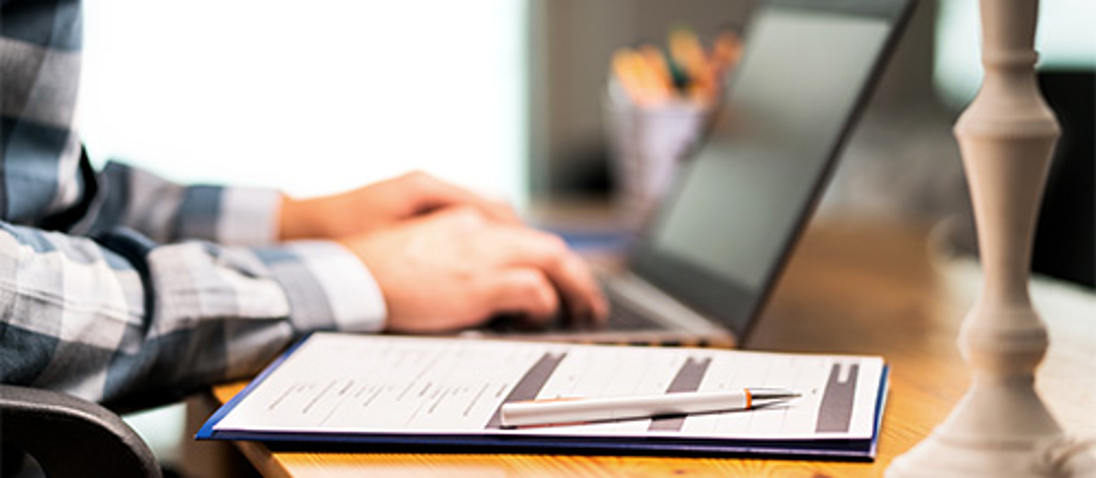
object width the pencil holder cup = 66mm.
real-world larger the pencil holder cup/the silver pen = The silver pen.
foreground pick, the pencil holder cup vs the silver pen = The silver pen.
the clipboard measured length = 299mm.
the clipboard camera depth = 851mm.
